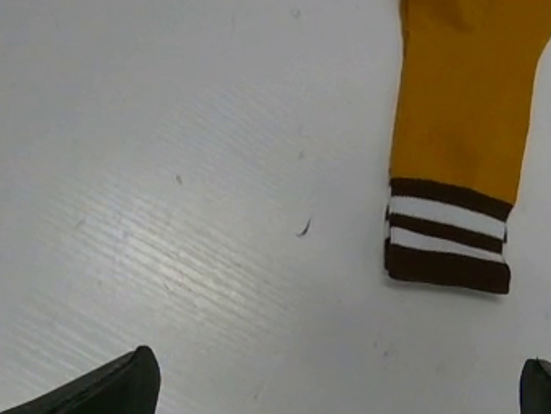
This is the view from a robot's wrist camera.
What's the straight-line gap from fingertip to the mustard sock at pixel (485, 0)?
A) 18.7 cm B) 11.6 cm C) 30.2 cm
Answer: C
